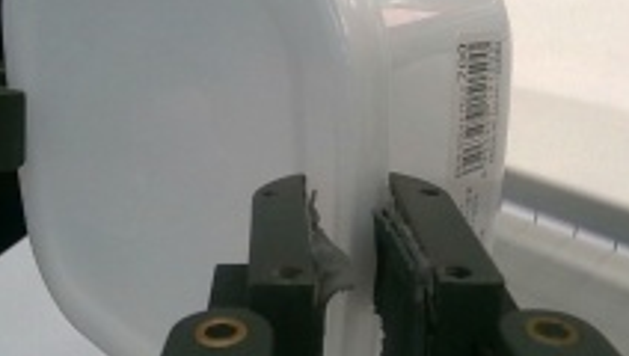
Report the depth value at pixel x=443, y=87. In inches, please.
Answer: ~5.4 in
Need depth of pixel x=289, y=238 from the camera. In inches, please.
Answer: ~3.4 in
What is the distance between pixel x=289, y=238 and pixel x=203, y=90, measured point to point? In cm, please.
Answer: ~6.5 cm
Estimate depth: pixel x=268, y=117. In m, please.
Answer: ~0.122 m
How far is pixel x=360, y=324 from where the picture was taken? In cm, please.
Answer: ~11.5 cm
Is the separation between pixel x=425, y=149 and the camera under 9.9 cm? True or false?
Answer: false
